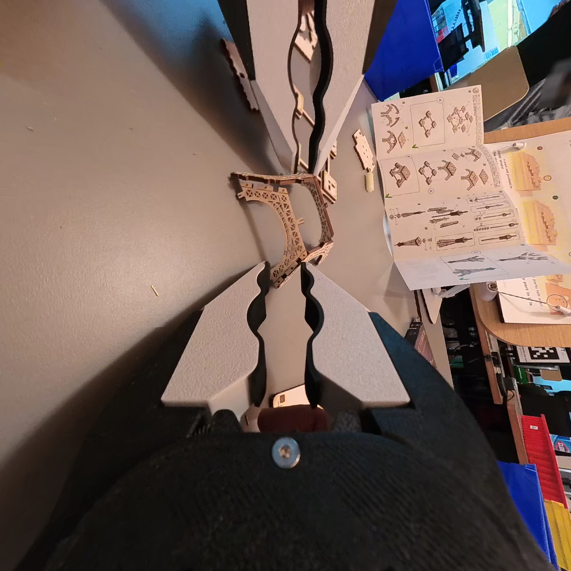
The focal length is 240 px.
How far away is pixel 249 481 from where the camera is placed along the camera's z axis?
0.150ft

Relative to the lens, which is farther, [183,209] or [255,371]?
[183,209]

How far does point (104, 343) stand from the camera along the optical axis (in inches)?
3.54

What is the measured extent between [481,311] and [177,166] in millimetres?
398

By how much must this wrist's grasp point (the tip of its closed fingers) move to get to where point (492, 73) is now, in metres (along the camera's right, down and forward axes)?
(1.246, -1.264, 1.288)

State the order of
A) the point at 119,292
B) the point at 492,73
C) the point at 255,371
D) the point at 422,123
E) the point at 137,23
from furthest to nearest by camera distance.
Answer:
the point at 492,73, the point at 422,123, the point at 137,23, the point at 119,292, the point at 255,371

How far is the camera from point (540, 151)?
1.184 feet

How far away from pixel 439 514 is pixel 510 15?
284.73 inches

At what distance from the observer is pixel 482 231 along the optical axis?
332 mm

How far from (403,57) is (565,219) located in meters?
0.337

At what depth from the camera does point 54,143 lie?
0.293 feet

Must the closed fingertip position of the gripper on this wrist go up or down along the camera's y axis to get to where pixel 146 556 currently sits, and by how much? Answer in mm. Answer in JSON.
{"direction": "down", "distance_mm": 57}

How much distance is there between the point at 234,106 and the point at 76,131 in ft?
0.340

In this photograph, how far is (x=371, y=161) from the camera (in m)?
0.354

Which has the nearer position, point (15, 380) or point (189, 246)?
point (15, 380)

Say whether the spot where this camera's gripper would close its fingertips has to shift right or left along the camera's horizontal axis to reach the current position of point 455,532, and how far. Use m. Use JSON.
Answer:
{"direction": "right", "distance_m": 0.028}

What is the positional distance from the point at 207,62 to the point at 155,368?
7.32 inches

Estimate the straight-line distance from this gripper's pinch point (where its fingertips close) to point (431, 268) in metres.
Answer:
0.255

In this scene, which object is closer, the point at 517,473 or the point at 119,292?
the point at 119,292

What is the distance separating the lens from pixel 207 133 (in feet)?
0.469

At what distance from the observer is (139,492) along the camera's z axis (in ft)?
0.144

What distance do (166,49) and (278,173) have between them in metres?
0.092

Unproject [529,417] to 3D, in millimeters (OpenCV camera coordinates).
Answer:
(1443, 782, 1415)

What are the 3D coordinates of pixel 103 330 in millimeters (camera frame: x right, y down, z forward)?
(-69, 17, 90)

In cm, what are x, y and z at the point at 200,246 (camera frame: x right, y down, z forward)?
(-4.5, -2.1, 12.7)

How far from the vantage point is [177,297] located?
0.113m

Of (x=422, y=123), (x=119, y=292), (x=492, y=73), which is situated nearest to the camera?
(x=119, y=292)
